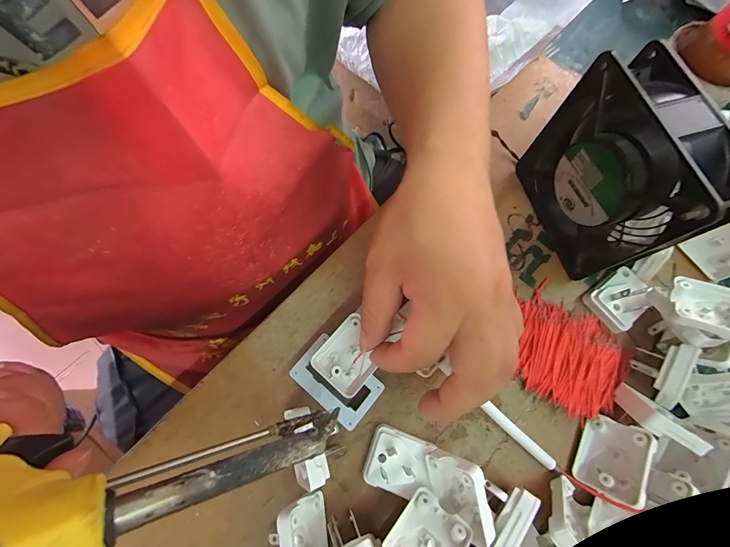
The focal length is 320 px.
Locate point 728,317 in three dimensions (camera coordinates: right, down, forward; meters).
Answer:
(0.253, 0.031, 0.222)

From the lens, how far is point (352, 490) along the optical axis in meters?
0.222

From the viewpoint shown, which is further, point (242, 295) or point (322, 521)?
point (242, 295)

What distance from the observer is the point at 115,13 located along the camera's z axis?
5.51 inches

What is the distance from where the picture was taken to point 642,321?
0.880 feet

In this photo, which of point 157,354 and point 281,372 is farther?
point 157,354

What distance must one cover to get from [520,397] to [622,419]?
6.6 cm

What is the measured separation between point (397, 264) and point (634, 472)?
0.209 metres

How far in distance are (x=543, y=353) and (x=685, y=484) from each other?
106 mm

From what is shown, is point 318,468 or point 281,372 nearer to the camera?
point 318,468

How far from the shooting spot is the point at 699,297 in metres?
0.231

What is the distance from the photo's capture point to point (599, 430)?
0.755ft

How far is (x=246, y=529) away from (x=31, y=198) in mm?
238

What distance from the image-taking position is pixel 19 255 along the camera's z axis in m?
0.179

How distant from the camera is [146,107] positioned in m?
0.136

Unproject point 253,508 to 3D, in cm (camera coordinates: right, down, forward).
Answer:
(-7.7, 16.1, 21.9)

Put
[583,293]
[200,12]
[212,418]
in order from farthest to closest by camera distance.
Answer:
[583,293], [212,418], [200,12]

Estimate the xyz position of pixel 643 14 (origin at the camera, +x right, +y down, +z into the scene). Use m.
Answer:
(0.329, -0.307, 0.377)

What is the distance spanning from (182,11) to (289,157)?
92 mm

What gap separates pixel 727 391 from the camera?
224 mm

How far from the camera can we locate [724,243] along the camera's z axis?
263mm

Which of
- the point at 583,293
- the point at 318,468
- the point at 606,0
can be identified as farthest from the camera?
the point at 606,0

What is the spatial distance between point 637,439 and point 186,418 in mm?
311
